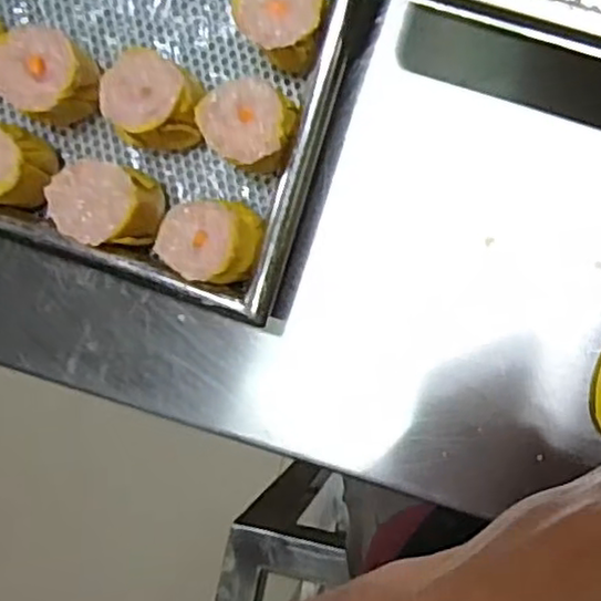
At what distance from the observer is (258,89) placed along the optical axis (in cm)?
29.8

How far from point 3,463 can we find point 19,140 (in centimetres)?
155.3

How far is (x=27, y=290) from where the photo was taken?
1.204ft

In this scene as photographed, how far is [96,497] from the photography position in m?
1.873

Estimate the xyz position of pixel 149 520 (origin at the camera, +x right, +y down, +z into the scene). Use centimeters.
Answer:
(-35.7, 55.2, 194.0)

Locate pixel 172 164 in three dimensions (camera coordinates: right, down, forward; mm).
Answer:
(-54, -60, 345)

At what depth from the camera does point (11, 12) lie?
35.7 centimetres

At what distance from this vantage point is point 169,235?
0.313 m

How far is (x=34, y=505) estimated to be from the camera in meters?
1.786

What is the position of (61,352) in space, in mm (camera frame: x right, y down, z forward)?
(-105, 24, 365)

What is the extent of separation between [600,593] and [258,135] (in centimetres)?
21.9

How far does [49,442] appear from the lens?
5.938 ft

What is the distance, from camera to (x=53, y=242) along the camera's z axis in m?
0.333

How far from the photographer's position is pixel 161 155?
347 millimetres
